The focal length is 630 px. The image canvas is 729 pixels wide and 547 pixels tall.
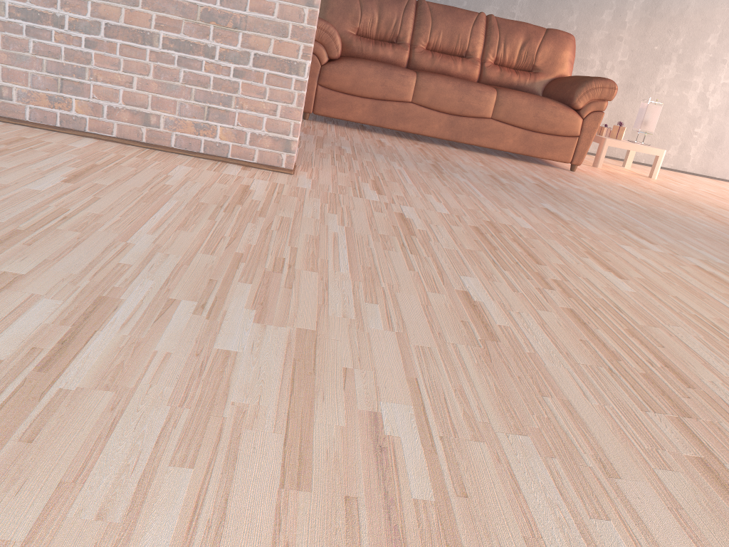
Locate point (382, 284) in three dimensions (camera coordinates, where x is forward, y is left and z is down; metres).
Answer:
(1.46, -0.04, 0.03)

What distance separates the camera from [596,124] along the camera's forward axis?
4357mm

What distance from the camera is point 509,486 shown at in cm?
82

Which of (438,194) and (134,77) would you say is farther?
(438,194)

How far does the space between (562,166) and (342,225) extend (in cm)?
325

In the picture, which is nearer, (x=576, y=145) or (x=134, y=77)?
(x=134, y=77)

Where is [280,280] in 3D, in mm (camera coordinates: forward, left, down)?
(1353, 181, 16)

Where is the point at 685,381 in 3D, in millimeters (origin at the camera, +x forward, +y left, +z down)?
(1268, -645, 217)

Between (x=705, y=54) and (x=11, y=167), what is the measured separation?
6.18 m

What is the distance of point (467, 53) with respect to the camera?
15.8ft

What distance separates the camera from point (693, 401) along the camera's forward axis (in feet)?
3.88

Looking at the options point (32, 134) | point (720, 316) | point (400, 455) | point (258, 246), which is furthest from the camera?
point (32, 134)

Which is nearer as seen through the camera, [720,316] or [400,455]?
[400,455]

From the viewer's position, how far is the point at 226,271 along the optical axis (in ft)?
4.42

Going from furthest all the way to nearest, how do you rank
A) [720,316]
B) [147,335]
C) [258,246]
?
1. [720,316]
2. [258,246]
3. [147,335]

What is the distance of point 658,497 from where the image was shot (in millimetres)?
864

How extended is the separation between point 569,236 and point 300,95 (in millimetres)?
1131

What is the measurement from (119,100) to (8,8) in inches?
18.1

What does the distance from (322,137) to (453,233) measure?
1.78m

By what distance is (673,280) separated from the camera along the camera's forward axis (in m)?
2.04

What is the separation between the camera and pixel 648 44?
588 cm

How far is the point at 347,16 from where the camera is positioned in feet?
15.4

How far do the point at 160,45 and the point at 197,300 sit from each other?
1448mm
